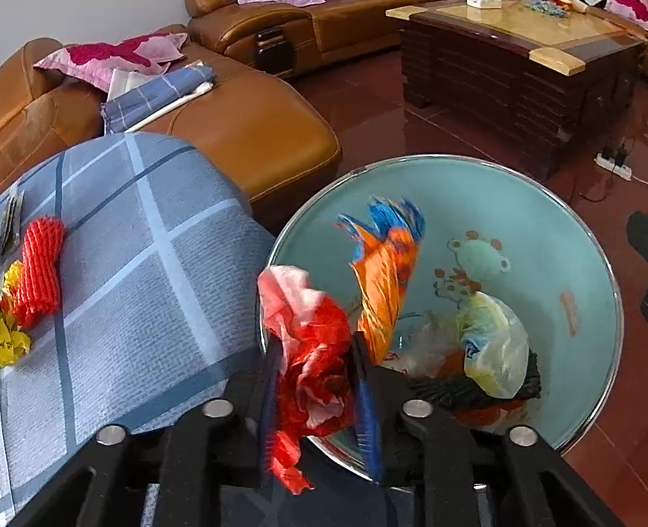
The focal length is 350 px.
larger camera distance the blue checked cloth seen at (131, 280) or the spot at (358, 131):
the spot at (358, 131)
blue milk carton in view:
no
